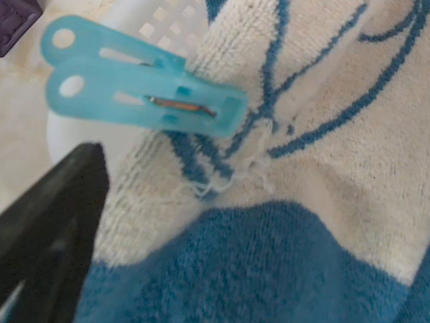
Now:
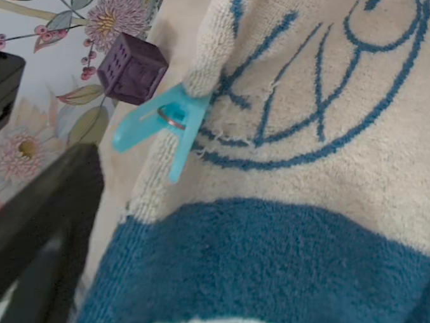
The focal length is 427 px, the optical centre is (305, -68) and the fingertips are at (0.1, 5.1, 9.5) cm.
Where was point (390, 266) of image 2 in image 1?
[359, 291]
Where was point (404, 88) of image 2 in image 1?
[390, 85]
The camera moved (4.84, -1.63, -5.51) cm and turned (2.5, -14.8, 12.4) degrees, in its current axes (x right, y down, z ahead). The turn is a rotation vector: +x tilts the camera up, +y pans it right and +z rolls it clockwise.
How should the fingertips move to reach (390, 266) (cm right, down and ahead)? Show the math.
Match in image 1: (359, 291)
Lens distortion: small
Without the rotation = (359, 291) rotated by (-2.5, 14.8, -12.4) degrees = (574, 326)
Parallax in x = 574 - 390 = 184 px
Pixels from centre = 574 - 305 = 269 px
Depth = (focal length * move right - pixels from centre * move ahead) / parallax = (427 * 4.84 - 269 * (-5.51)) / 184 = (2066.68 - (-1482.19)) / 184 = 3548.87 / 184 = 19.3 cm
Right of the camera ≈ 3.9 cm
Down from the camera ≈ 14.1 cm
Offset = (right, down, depth) - fingertips = (3.9, 14.1, 19.3) - (0.1, 5.1, 9.5) = (3.8, 9.0, 9.8) cm
Between the fingers? no
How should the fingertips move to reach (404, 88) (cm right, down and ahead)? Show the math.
Match in image 1: (390, 85)
Lens distortion: small
Without the rotation = (390, 85) rotated by (-2.5, 14.8, -12.4) degrees = (554, 86)
Parallax in x = 554 - 404 = 150 px
Pixels from centre = 554 - 305 = 249 px
Depth = (focal length * move right - pixels from centre * move ahead) / parallax = (427 * 4.84 - 249 * (-5.51)) / 150 = (2066.68 - (-1371.99)) / 150 = 3438.67 / 150 = 22.9 cm
Right of the camera ≈ 5.3 cm
Down from the camera ≈ 7.8 cm
Offset = (right, down, depth) - fingertips = (5.3, 7.8, 22.9) - (0.1, 5.1, 9.5) = (5.2, 2.7, 13.4) cm
Between the fingers? no
